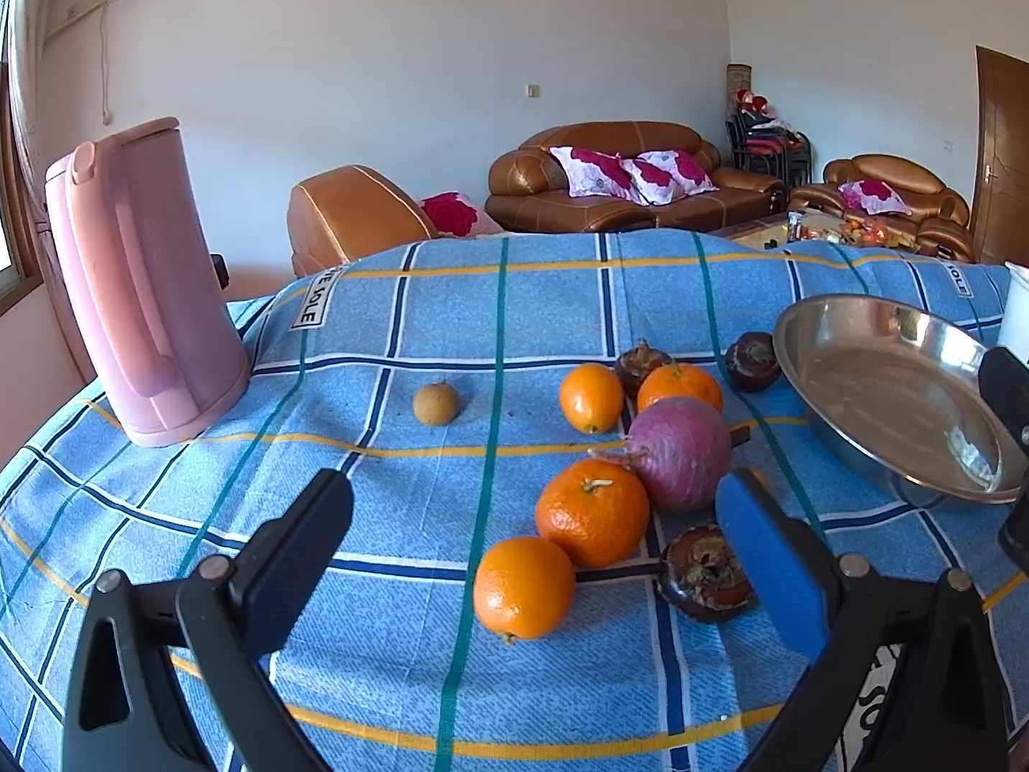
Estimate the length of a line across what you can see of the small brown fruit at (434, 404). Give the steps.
Actual size ≈ 2.9 cm
Edges: (413, 409), (459, 399)
Size in the image = √((459 - 413)² + (409 - 399)²) = 47 px
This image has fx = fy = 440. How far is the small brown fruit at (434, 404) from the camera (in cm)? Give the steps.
Depth = focal length × actual size / size in the image = 440 × 2.9 / 47 = 27.1 cm
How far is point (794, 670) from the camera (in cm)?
10.6
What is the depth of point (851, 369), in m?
0.268
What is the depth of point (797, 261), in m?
0.312
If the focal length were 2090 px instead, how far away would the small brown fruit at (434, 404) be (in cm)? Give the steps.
Depth = focal length × actual size / size in the image = 2090 × 2.9 / 47 = 129.0 cm
